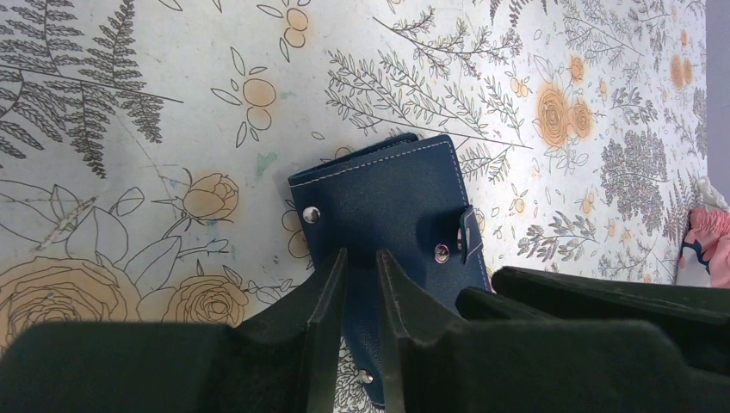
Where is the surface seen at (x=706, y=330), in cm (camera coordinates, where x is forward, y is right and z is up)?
(8.2, 7.6, -2.7)

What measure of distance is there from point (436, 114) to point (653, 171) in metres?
0.307

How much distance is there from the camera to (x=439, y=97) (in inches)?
7.75

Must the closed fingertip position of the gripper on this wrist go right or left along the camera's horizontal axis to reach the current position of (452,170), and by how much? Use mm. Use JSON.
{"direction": "right", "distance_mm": 42}

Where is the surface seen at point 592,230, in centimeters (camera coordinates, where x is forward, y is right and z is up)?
(29.2, 18.0, -1.6)

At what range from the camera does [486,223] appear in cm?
21.6

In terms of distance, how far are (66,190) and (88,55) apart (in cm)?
4.1

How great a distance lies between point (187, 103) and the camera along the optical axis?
12.7 cm

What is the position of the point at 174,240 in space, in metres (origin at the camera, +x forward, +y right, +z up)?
(0.123, -0.065, -0.010)

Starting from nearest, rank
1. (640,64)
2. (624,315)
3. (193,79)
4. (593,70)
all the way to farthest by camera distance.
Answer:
(624,315) → (193,79) → (593,70) → (640,64)

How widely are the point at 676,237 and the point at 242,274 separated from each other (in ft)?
1.531

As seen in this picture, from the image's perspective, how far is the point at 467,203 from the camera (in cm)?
17.8

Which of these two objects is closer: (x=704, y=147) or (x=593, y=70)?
(x=593, y=70)

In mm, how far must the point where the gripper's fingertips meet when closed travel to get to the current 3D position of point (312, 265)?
21

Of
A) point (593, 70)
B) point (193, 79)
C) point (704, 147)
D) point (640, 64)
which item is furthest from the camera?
point (704, 147)

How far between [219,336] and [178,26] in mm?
127

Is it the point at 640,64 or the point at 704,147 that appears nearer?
the point at 640,64

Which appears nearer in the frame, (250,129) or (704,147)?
(250,129)

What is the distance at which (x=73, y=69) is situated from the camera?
0.109 meters

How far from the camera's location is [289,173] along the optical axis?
0.483 ft

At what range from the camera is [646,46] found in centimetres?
36.8

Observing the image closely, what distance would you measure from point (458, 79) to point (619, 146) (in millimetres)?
209

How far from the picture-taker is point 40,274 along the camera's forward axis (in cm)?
10.4

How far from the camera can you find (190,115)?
0.127 m

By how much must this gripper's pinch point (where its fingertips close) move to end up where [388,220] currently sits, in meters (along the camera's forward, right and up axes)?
(0.007, 0.011, 0.014)

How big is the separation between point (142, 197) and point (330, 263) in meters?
0.064

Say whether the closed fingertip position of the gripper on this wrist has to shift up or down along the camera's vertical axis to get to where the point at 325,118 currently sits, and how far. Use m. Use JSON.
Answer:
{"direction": "up", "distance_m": 0.058}
